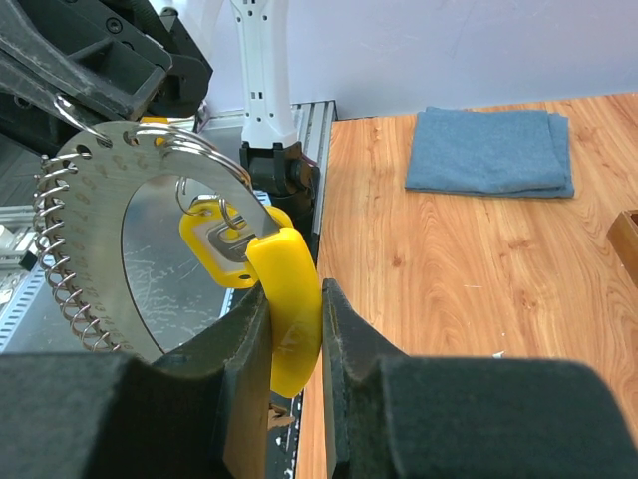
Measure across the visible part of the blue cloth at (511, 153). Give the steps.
True size ≈ 23.7 cm
Edges: (412, 150), (568, 155)
Apparent size = √((568 - 412)² + (155 - 150)²) = 156 px
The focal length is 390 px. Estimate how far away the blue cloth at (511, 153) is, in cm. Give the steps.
Depth = focal length × true size / apparent size = 390 × 23.7 / 156 = 59.2 cm
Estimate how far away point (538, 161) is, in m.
0.586
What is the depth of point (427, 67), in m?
0.741
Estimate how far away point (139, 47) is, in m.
0.163
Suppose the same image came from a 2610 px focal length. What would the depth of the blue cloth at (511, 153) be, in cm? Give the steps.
Depth = focal length × true size / apparent size = 2610 × 23.7 / 156 = 396.5 cm
